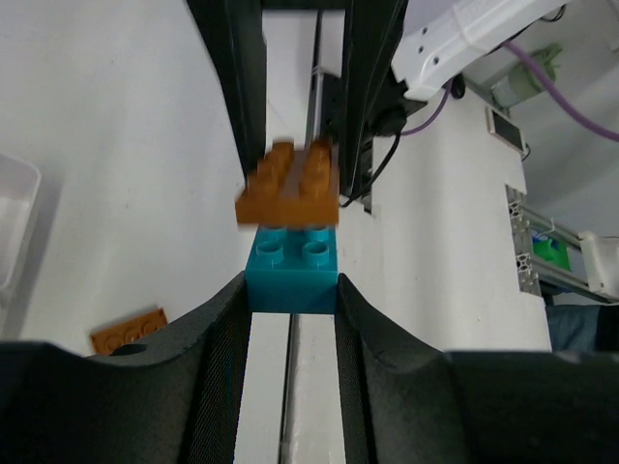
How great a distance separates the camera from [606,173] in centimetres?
135.3

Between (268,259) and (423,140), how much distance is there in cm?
63.9

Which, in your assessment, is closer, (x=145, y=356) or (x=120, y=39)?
(x=145, y=356)

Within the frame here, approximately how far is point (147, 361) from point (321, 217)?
0.06 metres

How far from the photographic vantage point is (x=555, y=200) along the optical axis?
1527mm

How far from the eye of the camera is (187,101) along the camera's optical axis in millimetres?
440

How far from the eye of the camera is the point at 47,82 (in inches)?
14.17

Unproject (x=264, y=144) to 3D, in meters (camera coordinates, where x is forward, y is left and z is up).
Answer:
(0.152, 0.017, 0.036)

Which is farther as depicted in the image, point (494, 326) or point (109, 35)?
point (494, 326)

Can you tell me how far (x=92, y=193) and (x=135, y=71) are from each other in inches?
6.10

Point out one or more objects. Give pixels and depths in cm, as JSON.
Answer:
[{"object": "teal brick", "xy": [291, 275], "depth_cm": 12.8}]

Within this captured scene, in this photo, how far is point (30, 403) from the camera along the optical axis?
0.04 metres

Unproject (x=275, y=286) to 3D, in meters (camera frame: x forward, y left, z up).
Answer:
(0.130, 0.011, -0.018)

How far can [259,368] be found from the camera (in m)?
0.40

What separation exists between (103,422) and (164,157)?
395mm

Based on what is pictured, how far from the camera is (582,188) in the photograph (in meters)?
1.44

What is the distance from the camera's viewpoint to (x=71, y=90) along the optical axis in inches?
14.57

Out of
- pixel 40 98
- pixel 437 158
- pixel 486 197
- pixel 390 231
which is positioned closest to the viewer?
pixel 40 98
